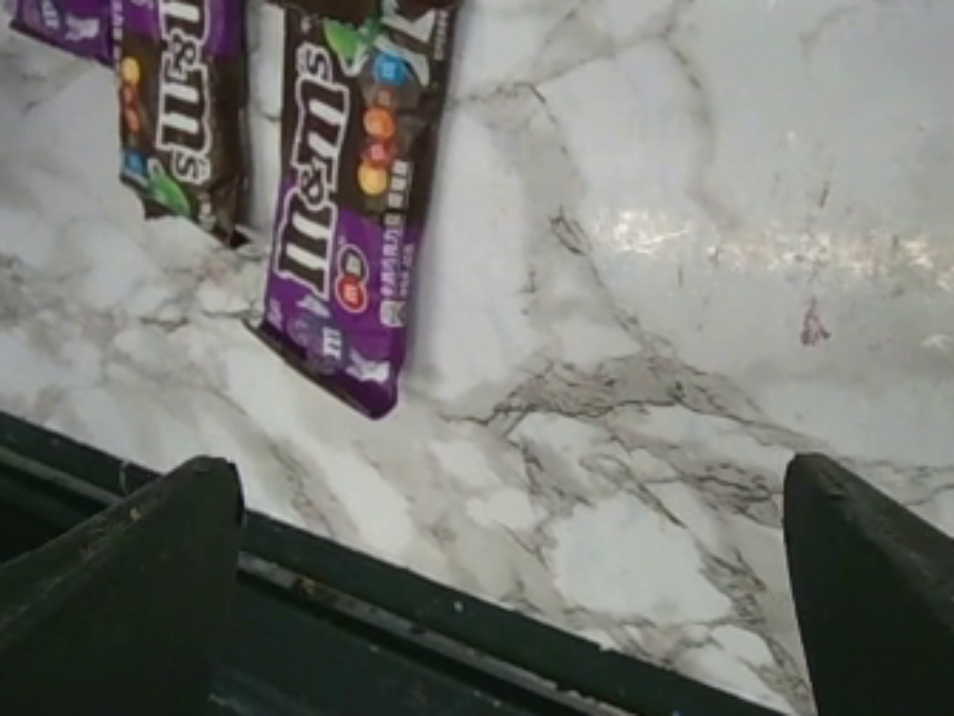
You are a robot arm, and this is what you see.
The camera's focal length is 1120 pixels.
depth at the purple packet at (364, 83): 11.6 in.
the purple packet at (364, 83) horizontal side vs hand: Left.
